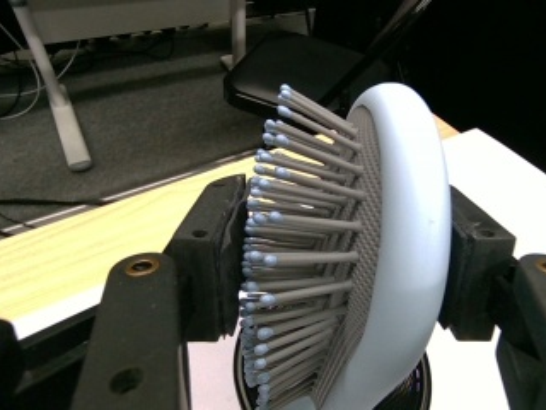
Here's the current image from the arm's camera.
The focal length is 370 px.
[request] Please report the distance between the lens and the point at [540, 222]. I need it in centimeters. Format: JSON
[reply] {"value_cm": 36.0}
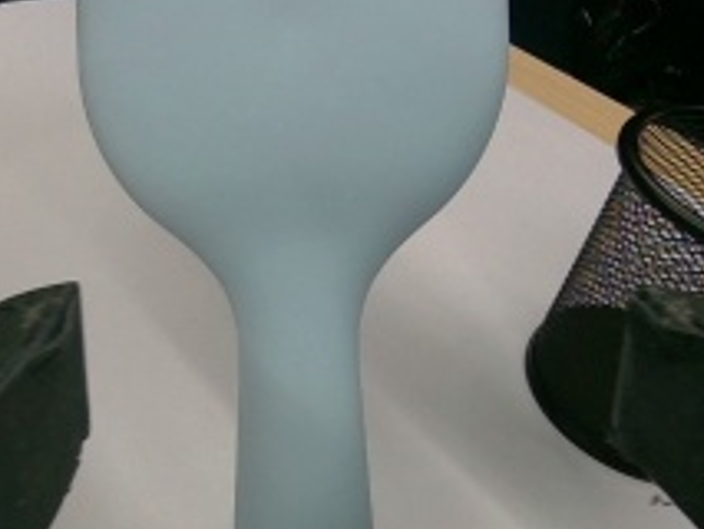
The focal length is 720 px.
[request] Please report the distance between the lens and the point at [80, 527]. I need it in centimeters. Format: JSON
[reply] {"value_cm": 20.1}
